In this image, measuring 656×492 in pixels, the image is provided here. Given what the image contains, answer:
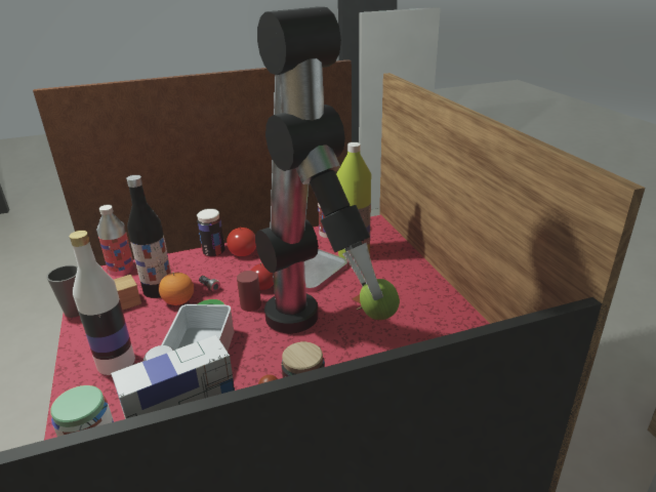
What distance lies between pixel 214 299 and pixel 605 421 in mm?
1536

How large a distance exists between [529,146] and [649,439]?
147.0 centimetres

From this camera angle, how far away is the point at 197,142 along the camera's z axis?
1.67m

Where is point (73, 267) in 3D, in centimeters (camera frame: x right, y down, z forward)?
(-59.2, 4.9, 122.7)

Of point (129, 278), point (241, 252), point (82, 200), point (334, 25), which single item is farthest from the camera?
point (82, 200)

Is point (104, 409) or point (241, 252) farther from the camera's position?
point (241, 252)

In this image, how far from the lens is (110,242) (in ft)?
4.37

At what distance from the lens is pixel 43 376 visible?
2.21 meters

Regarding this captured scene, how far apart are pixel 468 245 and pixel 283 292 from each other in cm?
43.2

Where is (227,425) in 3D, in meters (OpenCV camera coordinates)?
(-0.134, 0.238, 0.699)

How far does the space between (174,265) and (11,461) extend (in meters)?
0.83

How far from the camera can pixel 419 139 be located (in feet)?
4.35

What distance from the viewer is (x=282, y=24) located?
780 millimetres

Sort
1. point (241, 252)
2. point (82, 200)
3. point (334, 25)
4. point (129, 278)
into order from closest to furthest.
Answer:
point (334, 25) → point (129, 278) → point (241, 252) → point (82, 200)

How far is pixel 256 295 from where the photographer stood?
4.011 feet

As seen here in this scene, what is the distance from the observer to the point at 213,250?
1.44 meters

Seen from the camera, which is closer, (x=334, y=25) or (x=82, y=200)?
(x=334, y=25)

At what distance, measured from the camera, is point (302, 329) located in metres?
1.16

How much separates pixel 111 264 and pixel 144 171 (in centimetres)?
40.2

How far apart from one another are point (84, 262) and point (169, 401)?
342mm

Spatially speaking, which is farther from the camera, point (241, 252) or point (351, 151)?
point (241, 252)

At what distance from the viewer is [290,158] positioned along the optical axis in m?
0.85

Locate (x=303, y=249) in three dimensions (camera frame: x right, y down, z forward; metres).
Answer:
(-0.050, 0.007, 1.086)
